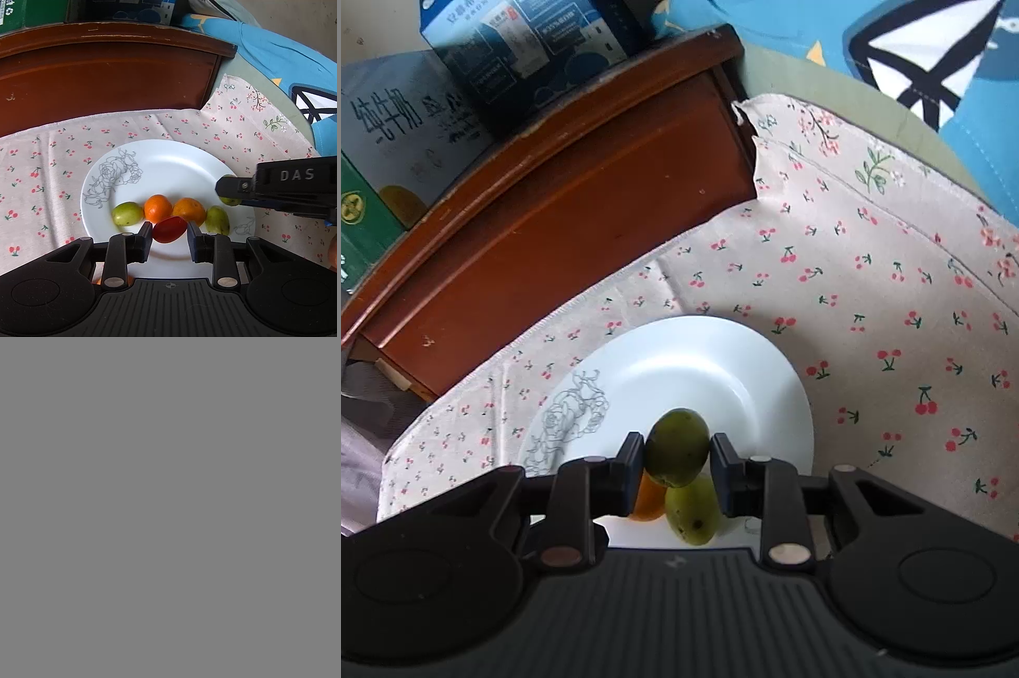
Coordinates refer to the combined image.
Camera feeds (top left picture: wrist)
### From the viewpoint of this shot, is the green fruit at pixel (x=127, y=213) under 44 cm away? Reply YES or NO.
YES

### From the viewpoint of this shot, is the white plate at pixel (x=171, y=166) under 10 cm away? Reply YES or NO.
NO

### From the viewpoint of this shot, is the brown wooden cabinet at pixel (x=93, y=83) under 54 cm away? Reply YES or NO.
YES

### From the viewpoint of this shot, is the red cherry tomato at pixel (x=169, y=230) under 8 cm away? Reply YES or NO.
NO

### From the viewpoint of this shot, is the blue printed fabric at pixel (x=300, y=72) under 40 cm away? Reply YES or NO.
YES

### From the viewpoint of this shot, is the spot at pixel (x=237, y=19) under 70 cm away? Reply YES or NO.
YES

